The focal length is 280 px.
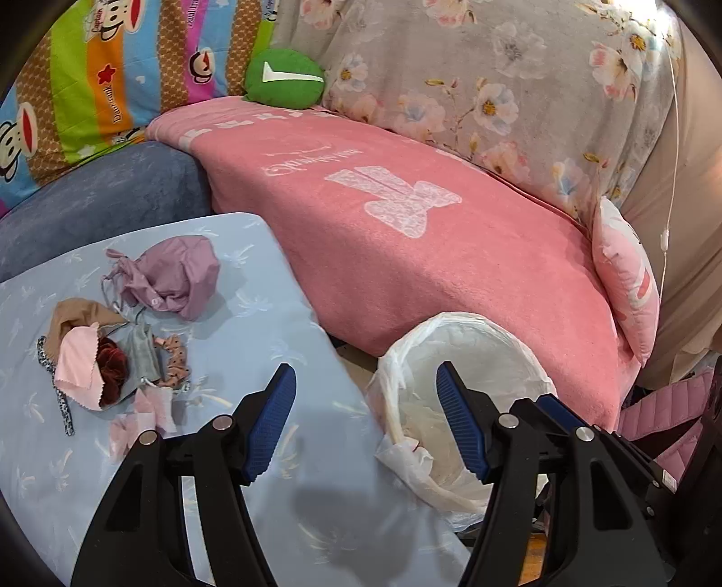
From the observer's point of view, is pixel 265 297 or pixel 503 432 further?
pixel 265 297

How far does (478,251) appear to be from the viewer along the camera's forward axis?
0.44m

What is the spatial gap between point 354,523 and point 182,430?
0.17m

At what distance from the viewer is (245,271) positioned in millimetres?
335

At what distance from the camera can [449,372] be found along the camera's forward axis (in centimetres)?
10.8

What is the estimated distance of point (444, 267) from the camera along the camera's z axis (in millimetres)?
381

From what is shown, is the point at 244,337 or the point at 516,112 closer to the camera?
the point at 244,337

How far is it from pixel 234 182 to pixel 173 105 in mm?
630

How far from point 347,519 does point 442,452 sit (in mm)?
275

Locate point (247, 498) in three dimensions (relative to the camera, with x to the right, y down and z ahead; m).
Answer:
(-0.097, 0.163, 0.163)

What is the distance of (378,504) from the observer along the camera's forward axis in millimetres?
187

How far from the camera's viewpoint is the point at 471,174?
0.74 meters

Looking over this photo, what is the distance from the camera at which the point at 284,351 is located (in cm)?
27.4

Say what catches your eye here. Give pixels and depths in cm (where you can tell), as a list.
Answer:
- pink cloth square (78,366)
- blue-grey cushion (104,198)
- grey mask (142,356): 18.9 cm
- light blue patterned counter cloth (280,325): 29.4 cm
- crumpled mauve drawstring pouch (176,275): 21.0 cm
- pink pillow (627,280)

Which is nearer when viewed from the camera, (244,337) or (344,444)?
(344,444)

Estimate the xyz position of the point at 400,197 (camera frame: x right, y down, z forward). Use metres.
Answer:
(0.063, -0.186, 0.502)

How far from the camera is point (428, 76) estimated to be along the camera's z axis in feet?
2.35

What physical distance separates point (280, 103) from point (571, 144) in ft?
3.56
